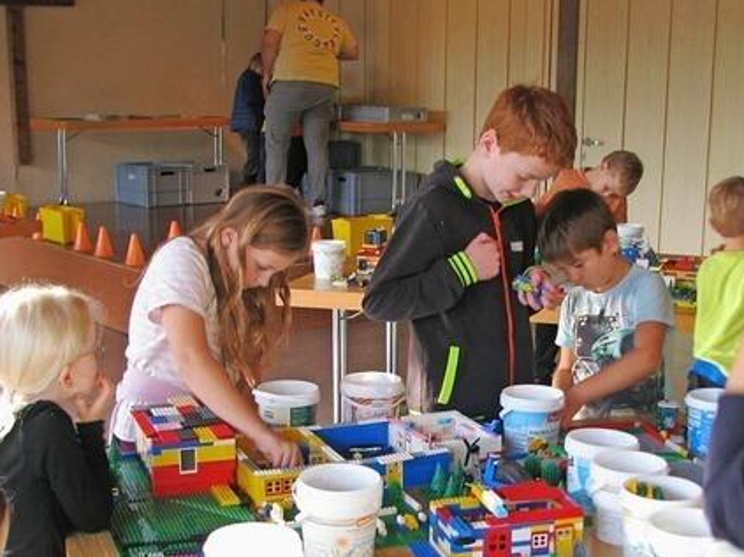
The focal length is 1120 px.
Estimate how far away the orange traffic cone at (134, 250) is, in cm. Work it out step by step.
Edge pixels: (136, 233), (129, 267)
Actual span ≈ 20.4 cm
Span in pixels = sqrt((136 - 129)^2 + (267 - 233)^2) = 35 px
Depth = focal length * actual span / span in pixels = 1120 * 20.4 / 35 = 652.8 cm
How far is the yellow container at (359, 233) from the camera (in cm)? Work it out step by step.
Edge pixels: (330, 231), (393, 225)
Actual span ≈ 28.3 cm
Span in pixels = sqrt((393 - 330)^2 + (231 - 225)^2) = 63 px
Depth = focal length * actual span / span in pixels = 1120 * 28.3 / 63 = 503.1 cm
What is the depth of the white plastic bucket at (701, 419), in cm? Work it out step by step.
Edge pixels: (710, 387), (693, 456)
Actual span ≈ 14.4 cm
Span in pixels = sqrt((710 - 693)^2 + (456 - 387)^2) = 71 px
Depth = focal length * actual span / span in pixels = 1120 * 14.4 / 71 = 227.2 cm
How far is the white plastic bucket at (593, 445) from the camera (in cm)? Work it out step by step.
Edge pixels: (563, 447), (640, 447)
Actual span ≈ 13.9 cm
Span in pixels = 640 - 563 = 77 px
Depth = focal length * actual span / span in pixels = 1120 * 13.9 / 77 = 202.2 cm
